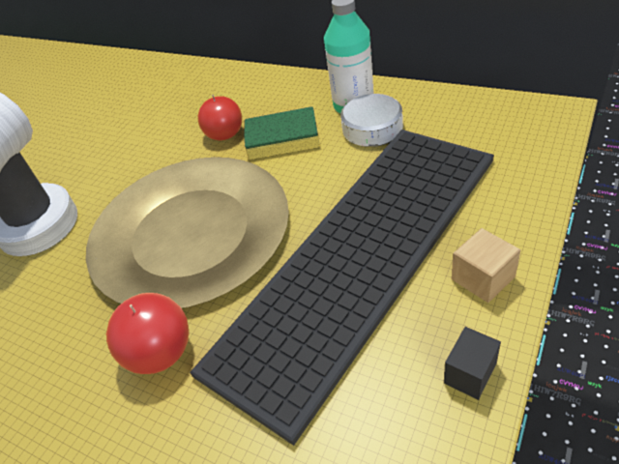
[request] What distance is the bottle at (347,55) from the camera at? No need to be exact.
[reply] Close to 76 cm.
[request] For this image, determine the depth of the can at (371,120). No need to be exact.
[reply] The depth is 76 cm.
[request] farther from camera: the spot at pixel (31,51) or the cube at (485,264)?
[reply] That's the spot at pixel (31,51).
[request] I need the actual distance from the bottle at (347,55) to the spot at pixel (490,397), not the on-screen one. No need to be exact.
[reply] I get 48 cm.
